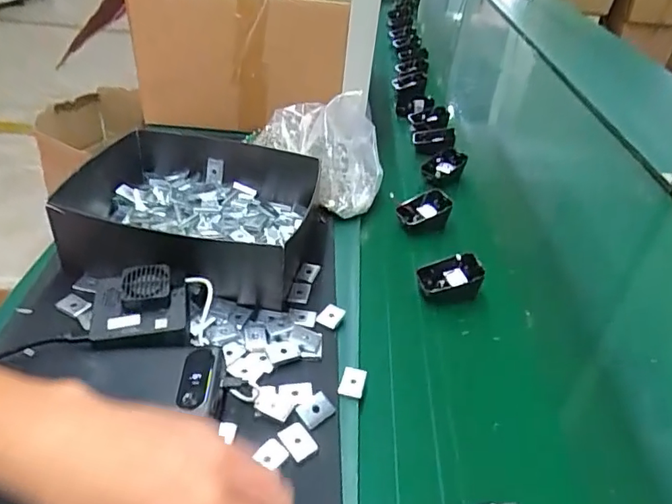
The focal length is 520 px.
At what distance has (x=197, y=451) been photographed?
25.2 cm

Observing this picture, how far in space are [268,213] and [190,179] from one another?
0.347 ft

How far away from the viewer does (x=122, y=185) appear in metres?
0.612

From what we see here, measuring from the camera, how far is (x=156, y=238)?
47.4 centimetres

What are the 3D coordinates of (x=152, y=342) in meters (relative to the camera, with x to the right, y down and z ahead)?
(-0.152, 0.075, 0.430)

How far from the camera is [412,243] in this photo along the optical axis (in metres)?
0.673

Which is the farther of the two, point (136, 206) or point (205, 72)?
point (205, 72)

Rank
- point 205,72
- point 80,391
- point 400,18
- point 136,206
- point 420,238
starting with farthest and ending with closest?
1. point 400,18
2. point 205,72
3. point 420,238
4. point 136,206
5. point 80,391

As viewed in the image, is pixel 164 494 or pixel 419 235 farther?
pixel 419 235

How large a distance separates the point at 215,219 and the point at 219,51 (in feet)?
1.287

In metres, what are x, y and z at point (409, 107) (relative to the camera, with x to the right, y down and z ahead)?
(0.135, -0.265, 0.954)

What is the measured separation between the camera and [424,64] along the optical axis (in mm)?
1140

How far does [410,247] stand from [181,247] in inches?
12.06

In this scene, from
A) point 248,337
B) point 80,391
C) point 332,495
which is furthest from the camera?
point 248,337

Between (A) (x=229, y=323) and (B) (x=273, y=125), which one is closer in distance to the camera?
(A) (x=229, y=323)

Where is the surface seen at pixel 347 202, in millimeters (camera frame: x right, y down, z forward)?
(15, -63, 662)

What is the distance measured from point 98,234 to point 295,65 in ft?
2.140

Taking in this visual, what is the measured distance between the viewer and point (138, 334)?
17.01 inches

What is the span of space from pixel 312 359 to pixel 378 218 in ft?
0.919

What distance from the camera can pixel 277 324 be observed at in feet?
1.615

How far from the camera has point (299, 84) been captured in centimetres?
108.9

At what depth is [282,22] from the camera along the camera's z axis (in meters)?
0.869

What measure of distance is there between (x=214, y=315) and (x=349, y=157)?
287 millimetres
